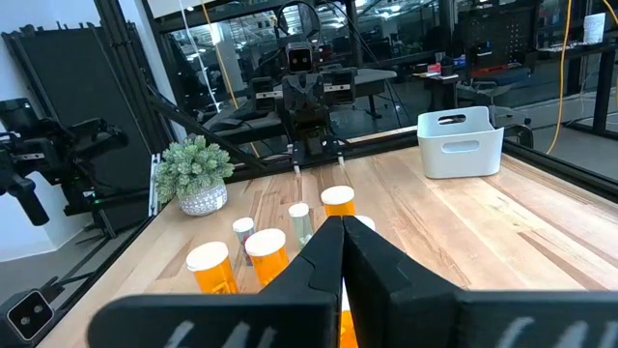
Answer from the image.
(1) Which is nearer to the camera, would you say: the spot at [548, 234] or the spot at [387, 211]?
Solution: the spot at [548, 234]
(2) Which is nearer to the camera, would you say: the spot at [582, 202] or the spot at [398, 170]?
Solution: the spot at [582, 202]
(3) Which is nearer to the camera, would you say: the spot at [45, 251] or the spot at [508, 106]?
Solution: the spot at [45, 251]
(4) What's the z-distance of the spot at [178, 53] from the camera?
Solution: 3470 mm
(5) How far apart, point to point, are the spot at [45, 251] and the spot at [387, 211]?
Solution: 3112 mm
